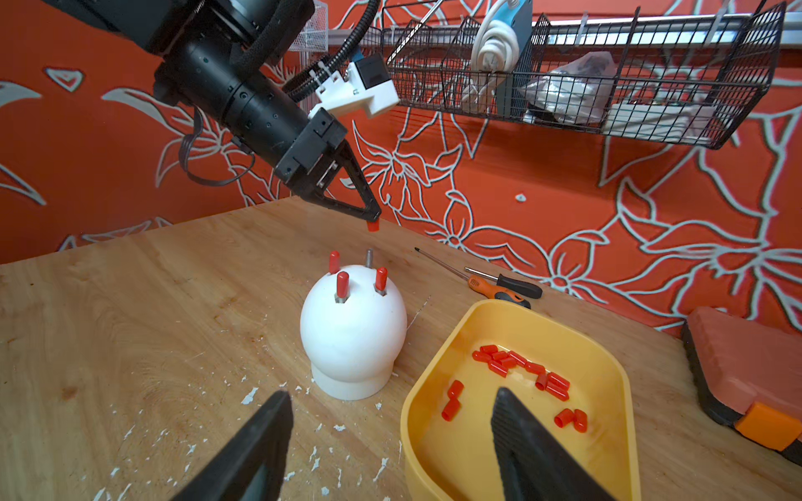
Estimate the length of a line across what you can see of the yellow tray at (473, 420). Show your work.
Physical size ≈ 21.3 cm
Edges: (405, 399), (631, 399)
Size in the image = 631 - 405 = 226 px
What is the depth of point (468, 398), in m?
0.321
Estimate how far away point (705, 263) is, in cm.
42.8
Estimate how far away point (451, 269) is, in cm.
56.6
